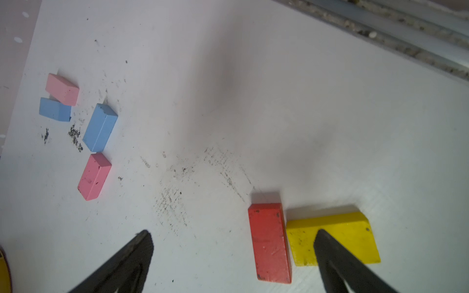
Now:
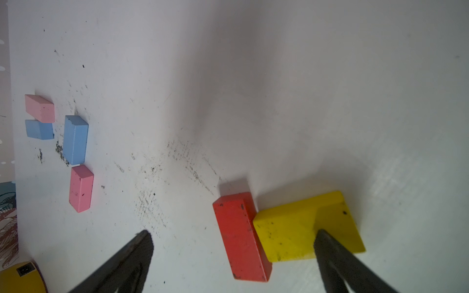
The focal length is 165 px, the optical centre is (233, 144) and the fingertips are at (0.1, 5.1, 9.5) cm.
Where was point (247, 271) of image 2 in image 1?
[272, 272]
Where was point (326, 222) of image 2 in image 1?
[351, 235]
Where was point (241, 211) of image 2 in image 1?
[276, 219]
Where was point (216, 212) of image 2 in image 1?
[250, 217]
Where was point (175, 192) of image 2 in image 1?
[205, 194]
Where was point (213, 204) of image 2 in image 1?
[248, 209]
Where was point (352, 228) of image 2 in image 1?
[372, 242]
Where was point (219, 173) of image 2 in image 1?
[254, 183]
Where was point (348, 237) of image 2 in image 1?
[367, 249]
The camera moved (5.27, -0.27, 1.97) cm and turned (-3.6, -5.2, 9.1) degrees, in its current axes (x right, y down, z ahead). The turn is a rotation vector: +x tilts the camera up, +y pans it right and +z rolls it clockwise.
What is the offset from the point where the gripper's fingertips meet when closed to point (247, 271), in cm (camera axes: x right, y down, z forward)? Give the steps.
Match in image 1: (272, 272)
Lens distortion: small
Corrected for the turn = (272, 272) rotated by (3.6, 5.2, -9.1) degrees = (305, 251)
Parallax in x = 305 − 247 = 58 px
Pixels from centre = 305 − 233 = 72 px
Depth = (focal length × move right − pixels from centre × move ahead) ÷ parallax = (165 × 5.27 − 72 × 1.97) ÷ 58 = (869.55 − 141.84) ÷ 58 = 727.71 ÷ 58 = 12.5 cm
Right of the camera ≈ 1.1 cm
Down from the camera ≈ 8.9 cm
Offset = (right, down, depth) − fingertips = (1.1, 8.9, 12.5) − (0.1, 5.1, 9.5) = (1.0, 3.8, 3.0) cm
Would the fingertips close on that exact spot? no
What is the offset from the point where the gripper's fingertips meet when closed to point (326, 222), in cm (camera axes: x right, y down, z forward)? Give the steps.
Match in image 1: (351, 235)
Lens distortion: small
Corrected for the turn = (351, 235) rotated by (3.6, 5.2, -9.1) degrees = (384, 207)
Parallax in x = 384 − 326 = 58 px
Pixels from centre = 384 − 233 = 151 px
Depth = (focal length × move right − pixels from centre × move ahead) ÷ parallax = (165 × 5.27 − 151 × 1.97) ÷ 58 = (869.55 − 297.47) ÷ 58 = 572.08 ÷ 58 = 9.9 cm
Right of the camera ≈ 5.6 cm
Down from the camera ≈ 4.3 cm
Offset = (right, down, depth) − fingertips = (5.6, 4.3, 9.9) − (0.1, 5.1, 9.5) = (5.5, -0.8, 0.4) cm
Would the fingertips close on that exact spot? no
